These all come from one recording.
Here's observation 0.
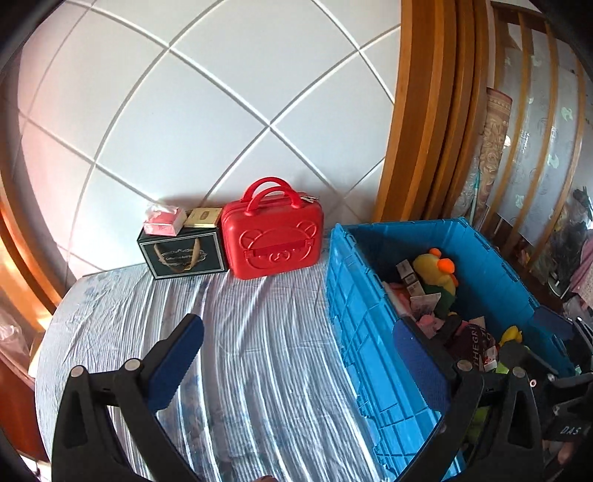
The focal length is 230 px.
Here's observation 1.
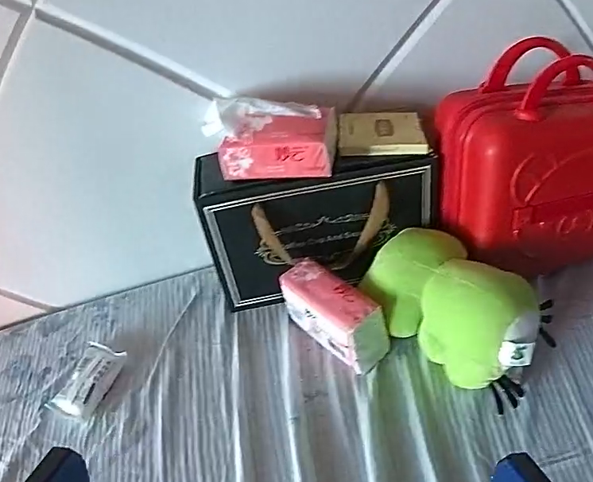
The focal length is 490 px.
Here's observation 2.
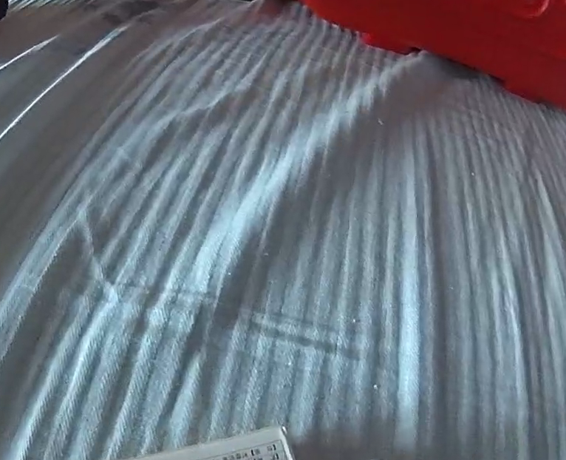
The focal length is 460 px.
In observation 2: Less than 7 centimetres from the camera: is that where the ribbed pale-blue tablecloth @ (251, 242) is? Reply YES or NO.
NO
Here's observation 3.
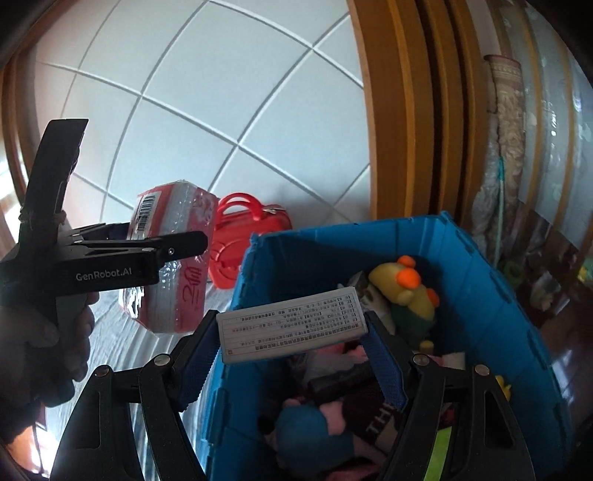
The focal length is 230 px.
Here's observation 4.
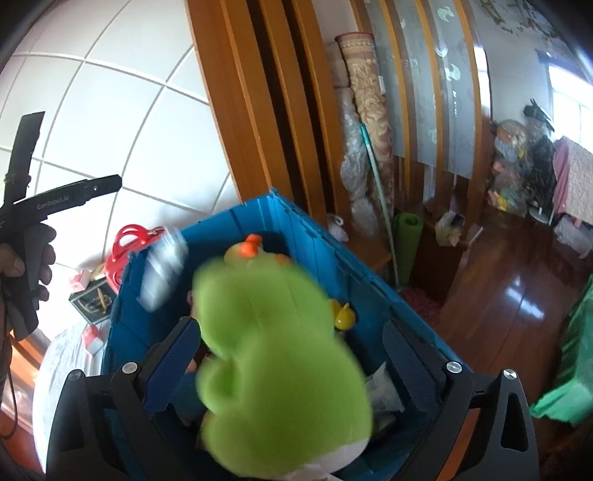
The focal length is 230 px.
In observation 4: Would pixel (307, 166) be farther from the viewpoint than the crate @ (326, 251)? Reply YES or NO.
YES
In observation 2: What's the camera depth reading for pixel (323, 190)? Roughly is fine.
19 centimetres
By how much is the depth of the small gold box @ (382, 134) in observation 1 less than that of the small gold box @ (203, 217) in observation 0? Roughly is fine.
9 centimetres
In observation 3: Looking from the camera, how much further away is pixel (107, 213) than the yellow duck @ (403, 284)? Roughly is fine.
36 centimetres
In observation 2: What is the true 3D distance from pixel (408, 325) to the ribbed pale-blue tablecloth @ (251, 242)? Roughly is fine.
6 centimetres
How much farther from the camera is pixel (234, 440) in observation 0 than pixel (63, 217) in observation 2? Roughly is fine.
20 centimetres
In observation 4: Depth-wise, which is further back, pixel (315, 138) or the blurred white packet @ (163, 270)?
pixel (315, 138)
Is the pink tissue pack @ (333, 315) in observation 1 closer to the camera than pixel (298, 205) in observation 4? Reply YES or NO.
YES
